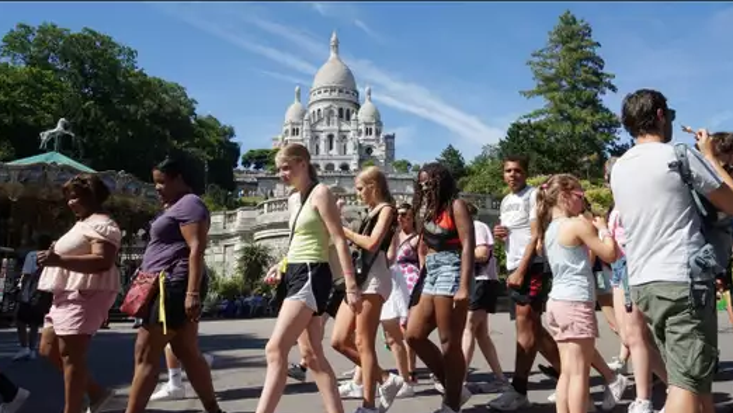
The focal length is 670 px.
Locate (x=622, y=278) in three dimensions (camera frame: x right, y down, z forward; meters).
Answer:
(1.91, 0.54, 4.93)

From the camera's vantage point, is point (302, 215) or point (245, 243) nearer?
point (302, 215)

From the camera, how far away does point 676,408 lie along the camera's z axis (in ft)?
9.53

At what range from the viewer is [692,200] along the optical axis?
3.07m

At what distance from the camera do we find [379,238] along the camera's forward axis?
4.77 meters

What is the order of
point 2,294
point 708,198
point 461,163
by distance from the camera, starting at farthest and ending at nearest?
1. point 461,163
2. point 2,294
3. point 708,198

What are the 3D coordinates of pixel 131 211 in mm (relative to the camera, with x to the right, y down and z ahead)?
(-8200, 175, 23592)

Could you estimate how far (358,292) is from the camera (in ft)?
14.0

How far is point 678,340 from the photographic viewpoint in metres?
2.92

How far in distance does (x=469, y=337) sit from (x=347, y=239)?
75.2 inches

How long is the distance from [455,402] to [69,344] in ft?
8.28

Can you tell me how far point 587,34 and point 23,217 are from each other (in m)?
38.6

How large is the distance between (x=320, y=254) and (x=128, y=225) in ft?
71.0

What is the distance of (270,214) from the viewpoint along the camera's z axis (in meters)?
35.1

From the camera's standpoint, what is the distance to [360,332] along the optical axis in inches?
187

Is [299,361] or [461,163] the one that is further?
[461,163]

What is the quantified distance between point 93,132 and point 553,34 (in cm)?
3572

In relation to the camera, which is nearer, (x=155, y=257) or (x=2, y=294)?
(x=155, y=257)

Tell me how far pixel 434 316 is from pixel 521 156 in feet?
5.85

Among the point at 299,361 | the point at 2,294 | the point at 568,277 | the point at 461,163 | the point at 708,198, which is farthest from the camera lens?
the point at 461,163

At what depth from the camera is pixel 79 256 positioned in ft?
14.5

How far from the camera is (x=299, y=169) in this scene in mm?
4423

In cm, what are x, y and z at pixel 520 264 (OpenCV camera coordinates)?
(111, 42, 480)
